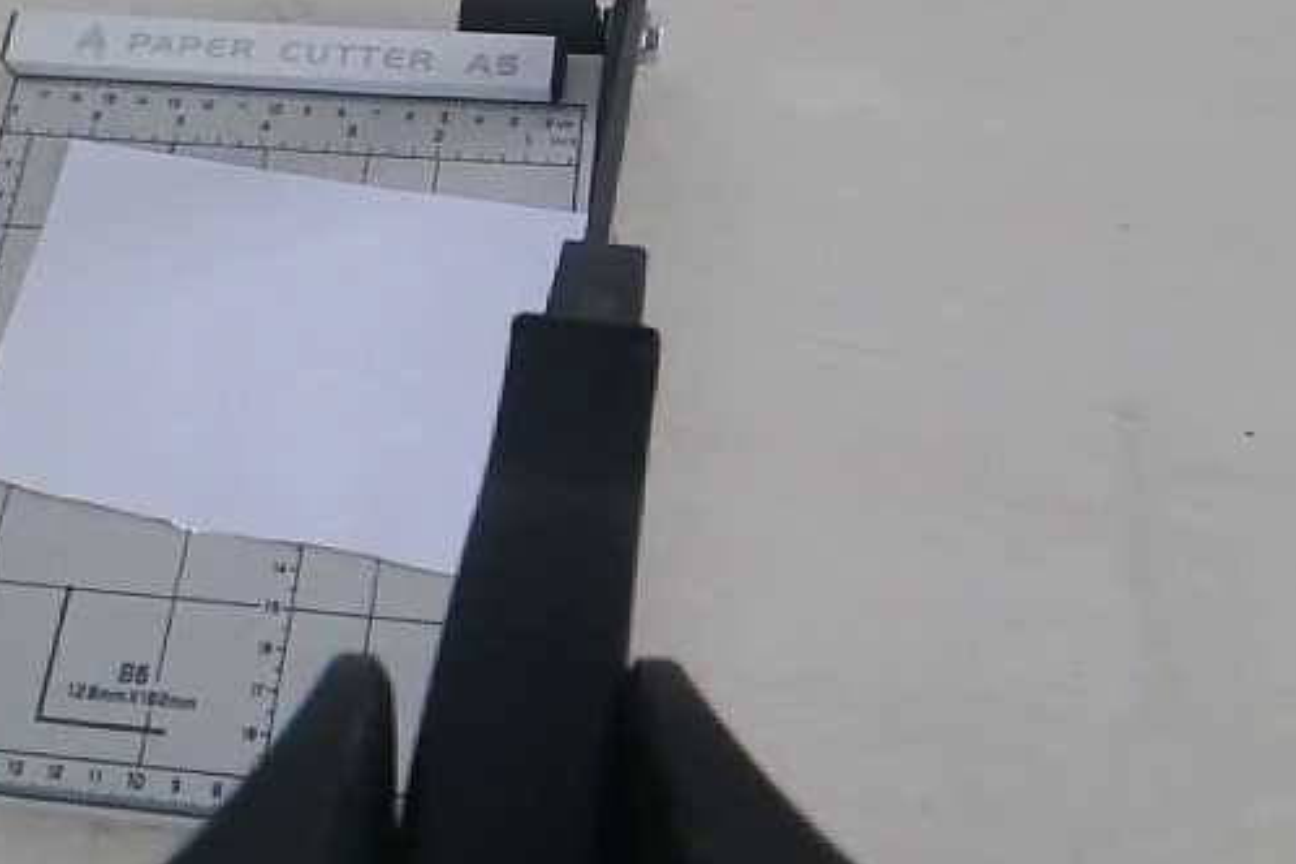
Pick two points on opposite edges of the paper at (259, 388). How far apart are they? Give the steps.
True span ~ 10.2 cm
Opposite edges: (236, 531), (295, 177)
Span in pixels = sqrt((295 - 236)**2 + (531 - 177)**2) = 359 px
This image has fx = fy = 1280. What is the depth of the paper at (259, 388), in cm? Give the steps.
Depth = focal length * true span / span in pixels = 1280 * 10.2 / 359 = 36.4 cm
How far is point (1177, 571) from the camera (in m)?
0.337
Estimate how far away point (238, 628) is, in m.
0.319
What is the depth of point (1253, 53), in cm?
38.5
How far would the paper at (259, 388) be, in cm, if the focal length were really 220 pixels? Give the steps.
Depth = focal length * true span / span in pixels = 220 * 10.2 / 359 = 6.3 cm
